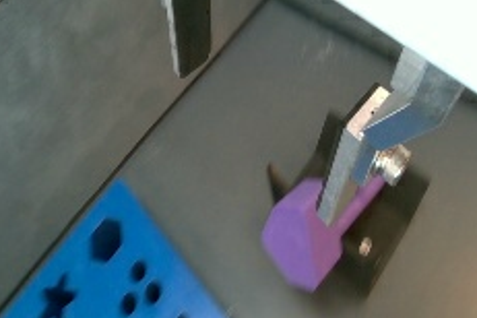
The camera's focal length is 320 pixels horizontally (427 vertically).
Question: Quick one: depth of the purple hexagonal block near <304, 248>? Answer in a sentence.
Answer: The camera is 24.3 centimetres from the purple hexagonal block near <304, 248>.

